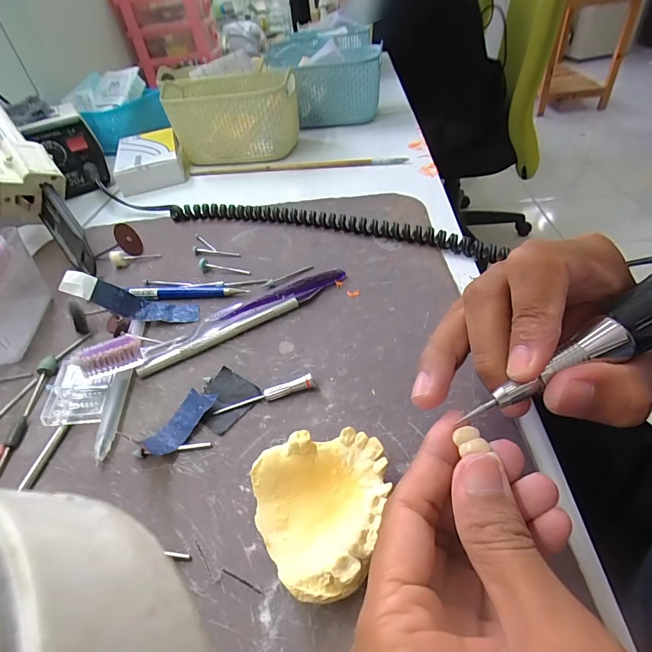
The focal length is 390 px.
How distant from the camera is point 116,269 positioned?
0.354 meters

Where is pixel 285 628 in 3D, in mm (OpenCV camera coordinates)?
(-16, 115, 149)

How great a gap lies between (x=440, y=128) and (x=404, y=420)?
4.417 ft

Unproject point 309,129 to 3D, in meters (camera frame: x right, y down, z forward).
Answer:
(-0.025, -0.298, 0.593)

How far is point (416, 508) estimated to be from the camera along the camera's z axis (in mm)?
128

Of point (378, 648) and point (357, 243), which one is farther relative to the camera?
point (357, 243)

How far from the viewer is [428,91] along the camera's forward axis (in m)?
1.177

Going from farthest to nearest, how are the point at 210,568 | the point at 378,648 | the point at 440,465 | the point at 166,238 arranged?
the point at 166,238
the point at 210,568
the point at 440,465
the point at 378,648

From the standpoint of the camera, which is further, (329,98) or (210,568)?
(329,98)

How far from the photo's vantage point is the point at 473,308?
0.517ft

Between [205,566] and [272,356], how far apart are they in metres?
0.121

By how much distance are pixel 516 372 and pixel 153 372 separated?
0.692ft

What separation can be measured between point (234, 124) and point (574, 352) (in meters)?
0.472

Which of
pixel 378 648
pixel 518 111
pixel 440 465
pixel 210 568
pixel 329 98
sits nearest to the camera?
pixel 378 648

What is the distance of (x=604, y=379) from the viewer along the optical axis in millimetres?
133

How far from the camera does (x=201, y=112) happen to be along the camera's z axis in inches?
18.66

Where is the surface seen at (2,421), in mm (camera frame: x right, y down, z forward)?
(-197, 58, 238)

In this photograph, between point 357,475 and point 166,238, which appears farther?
point 166,238

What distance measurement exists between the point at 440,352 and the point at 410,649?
0.097 m

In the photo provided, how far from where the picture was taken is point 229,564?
0.167 meters

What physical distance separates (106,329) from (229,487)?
0.570 feet

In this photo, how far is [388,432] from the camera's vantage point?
0.671 ft

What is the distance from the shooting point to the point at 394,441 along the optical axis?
20.0cm
